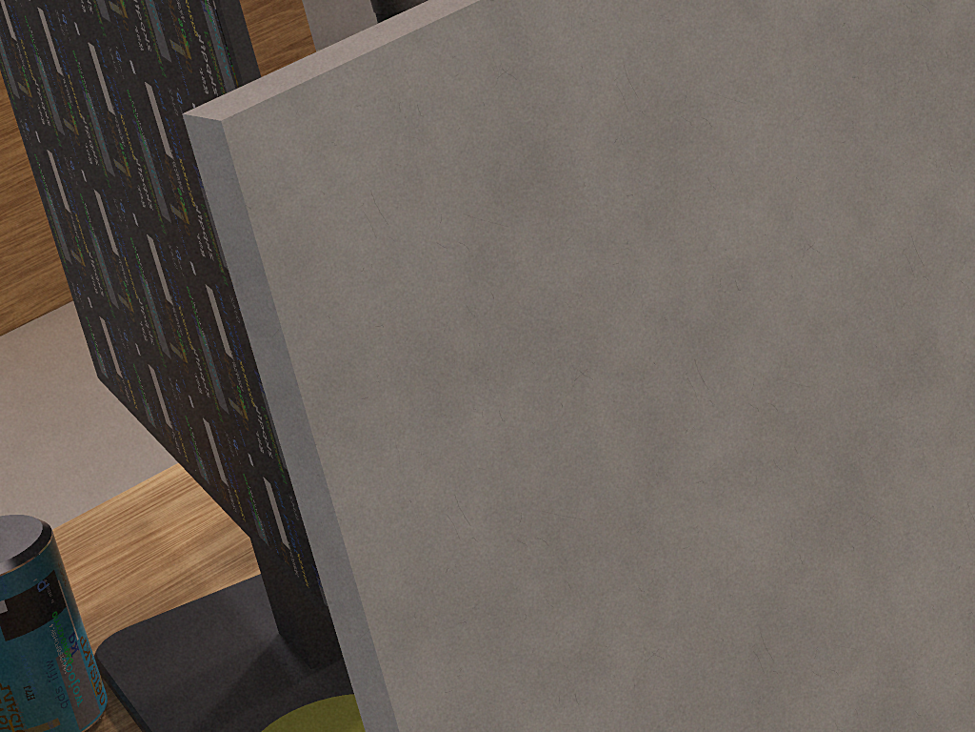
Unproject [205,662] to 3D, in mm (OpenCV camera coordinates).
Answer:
(-150, 158, 1714)

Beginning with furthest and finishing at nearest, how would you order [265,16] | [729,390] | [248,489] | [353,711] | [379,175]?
[265,16], [248,489], [353,711], [729,390], [379,175]

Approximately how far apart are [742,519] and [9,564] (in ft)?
2.292

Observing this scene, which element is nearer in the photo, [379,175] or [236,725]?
[379,175]

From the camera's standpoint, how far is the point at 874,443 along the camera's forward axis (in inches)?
41.82

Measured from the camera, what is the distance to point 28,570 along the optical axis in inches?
65.03

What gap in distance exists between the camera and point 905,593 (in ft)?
3.550

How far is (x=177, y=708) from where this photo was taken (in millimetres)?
1673

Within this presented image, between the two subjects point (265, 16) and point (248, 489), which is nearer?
point (248, 489)

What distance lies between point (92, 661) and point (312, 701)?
13.3cm

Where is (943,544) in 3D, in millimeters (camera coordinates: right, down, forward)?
(154, 60, 1090)

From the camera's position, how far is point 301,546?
1533 mm

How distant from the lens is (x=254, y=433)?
153.9 centimetres

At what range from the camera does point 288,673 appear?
1678 mm

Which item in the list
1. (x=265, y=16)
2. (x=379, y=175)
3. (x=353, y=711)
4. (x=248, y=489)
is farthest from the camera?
(x=265, y=16)

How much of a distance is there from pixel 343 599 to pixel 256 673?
74.7cm

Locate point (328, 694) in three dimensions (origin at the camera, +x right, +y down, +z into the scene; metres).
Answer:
(-0.081, 0.167, 1.645)

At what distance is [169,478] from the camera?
6.521 ft

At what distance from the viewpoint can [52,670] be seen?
1670 millimetres

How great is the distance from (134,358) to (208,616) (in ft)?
0.483

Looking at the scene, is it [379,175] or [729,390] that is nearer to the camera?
[379,175]

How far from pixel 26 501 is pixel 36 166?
2136 millimetres

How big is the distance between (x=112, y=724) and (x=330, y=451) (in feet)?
2.630
